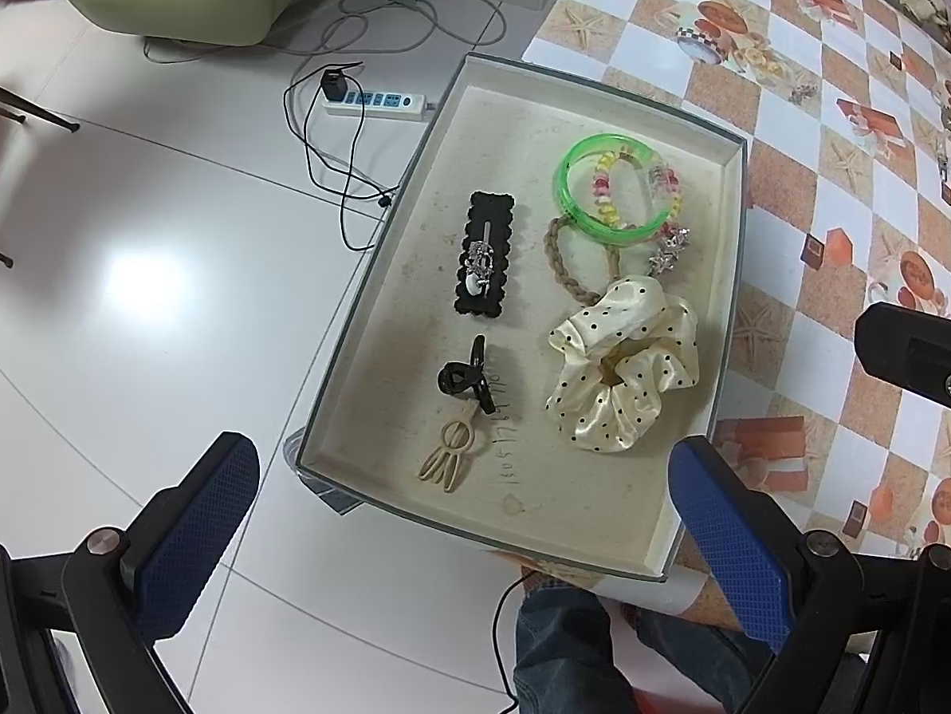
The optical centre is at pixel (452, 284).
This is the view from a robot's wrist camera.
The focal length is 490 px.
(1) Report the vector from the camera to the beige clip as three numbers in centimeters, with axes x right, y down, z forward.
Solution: (-0.8, 9.1, 26.7)
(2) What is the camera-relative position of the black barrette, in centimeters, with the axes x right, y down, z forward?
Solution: (1.4, -2.5, 29.4)
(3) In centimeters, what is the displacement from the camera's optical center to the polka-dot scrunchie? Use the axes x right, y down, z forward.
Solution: (8.7, 3.9, 25.2)
